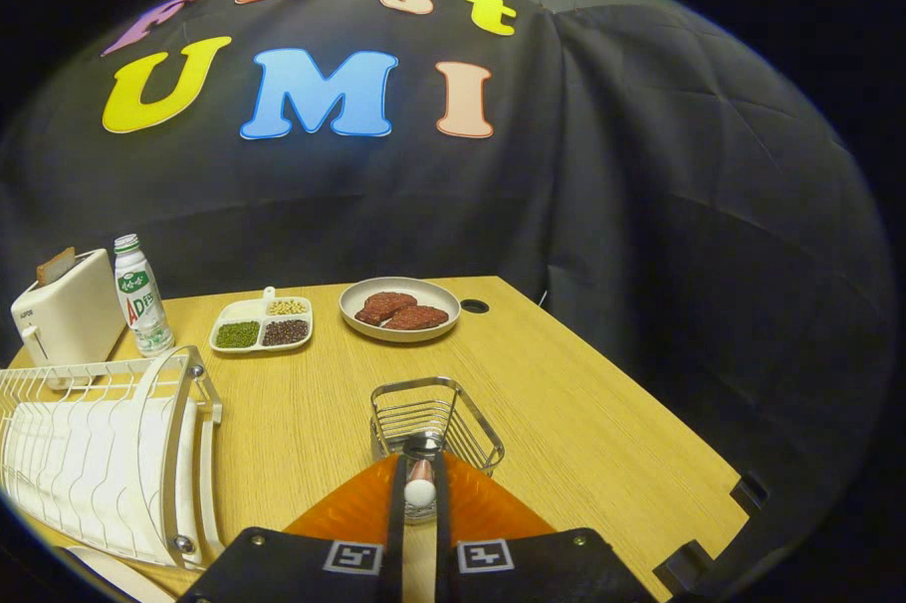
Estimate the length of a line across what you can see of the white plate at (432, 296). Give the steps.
True size ≈ 10.4 cm
Edge pixels: (340, 309), (460, 309)
Size in pixels = 460 - 340 = 120 px
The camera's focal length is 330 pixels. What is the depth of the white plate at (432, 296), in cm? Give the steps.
Depth = focal length × true size / size in pixels = 330 × 10.4 / 120 = 28.6 cm
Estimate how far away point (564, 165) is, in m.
0.427
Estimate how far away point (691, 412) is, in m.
0.355
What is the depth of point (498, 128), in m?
0.379
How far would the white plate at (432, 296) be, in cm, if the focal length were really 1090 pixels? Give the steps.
Depth = focal length × true size / size in pixels = 1090 × 10.4 / 120 = 94.5 cm
